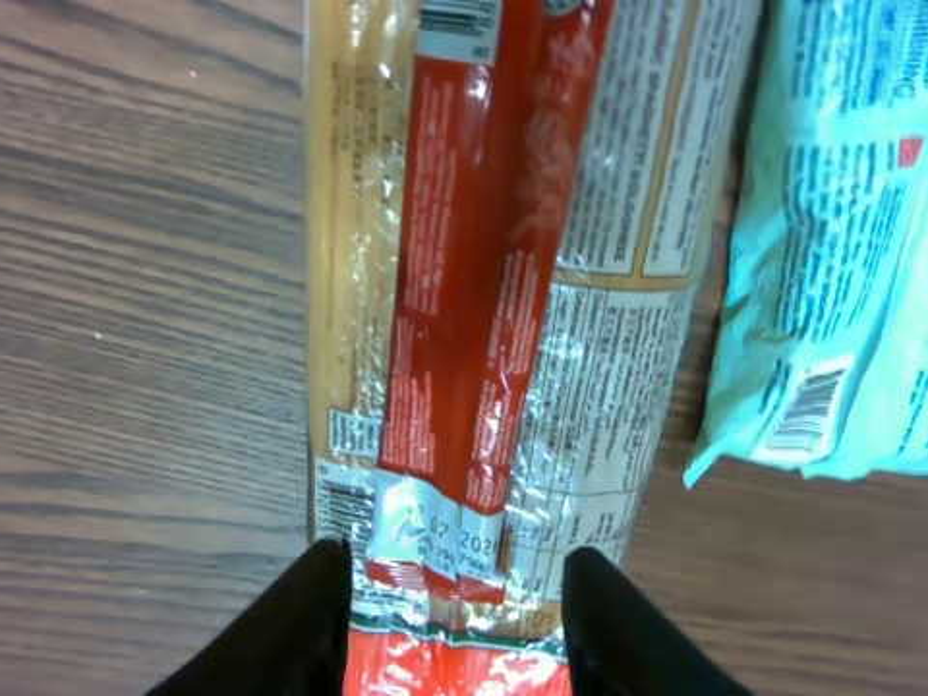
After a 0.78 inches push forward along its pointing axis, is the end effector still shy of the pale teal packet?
Yes
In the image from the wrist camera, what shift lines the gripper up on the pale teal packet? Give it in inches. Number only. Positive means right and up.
3.4, 1.8
